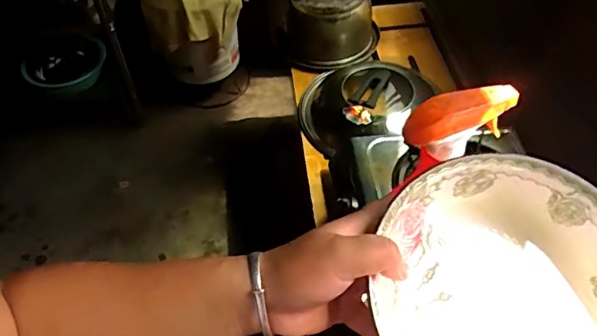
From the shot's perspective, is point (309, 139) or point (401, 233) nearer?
point (401, 233)

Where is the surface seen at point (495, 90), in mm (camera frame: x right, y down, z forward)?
(160, -65, 438)

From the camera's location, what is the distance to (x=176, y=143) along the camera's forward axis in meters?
1.734

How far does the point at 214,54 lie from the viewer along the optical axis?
1.710m

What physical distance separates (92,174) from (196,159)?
35.6 cm

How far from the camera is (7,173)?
64.92 inches

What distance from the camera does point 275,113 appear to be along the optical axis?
5.958 ft

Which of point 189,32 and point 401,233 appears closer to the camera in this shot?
point 401,233

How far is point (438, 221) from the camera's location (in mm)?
371

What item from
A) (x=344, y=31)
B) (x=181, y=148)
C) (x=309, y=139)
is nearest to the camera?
(x=309, y=139)

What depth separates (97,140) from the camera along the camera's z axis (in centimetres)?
166.6

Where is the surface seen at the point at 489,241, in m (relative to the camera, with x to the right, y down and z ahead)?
(0.130, 0.050, 0.372)

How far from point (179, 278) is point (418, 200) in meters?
0.166

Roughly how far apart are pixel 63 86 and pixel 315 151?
97.3 centimetres

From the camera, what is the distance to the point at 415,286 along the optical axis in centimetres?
36.1

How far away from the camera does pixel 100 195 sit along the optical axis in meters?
1.605

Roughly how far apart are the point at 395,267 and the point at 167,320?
0.146m

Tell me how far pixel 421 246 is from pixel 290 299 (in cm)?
11.3

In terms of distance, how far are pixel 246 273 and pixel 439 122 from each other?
0.683 feet

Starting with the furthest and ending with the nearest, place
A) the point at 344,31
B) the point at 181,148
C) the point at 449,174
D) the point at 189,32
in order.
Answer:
the point at 181,148 → the point at 189,32 → the point at 344,31 → the point at 449,174

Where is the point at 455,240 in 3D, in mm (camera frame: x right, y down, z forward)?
(107, 50, 371)

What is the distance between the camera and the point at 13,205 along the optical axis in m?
1.559

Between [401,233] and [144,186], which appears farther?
[144,186]
